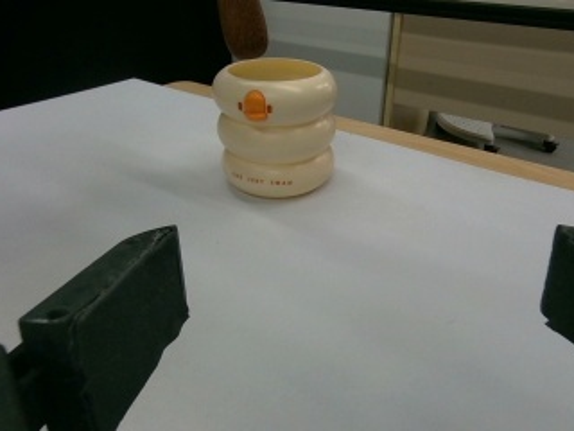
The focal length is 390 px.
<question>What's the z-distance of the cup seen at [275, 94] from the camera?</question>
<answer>about 0.285 m</answer>
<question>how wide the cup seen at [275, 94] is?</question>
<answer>about 0.097 m</answer>
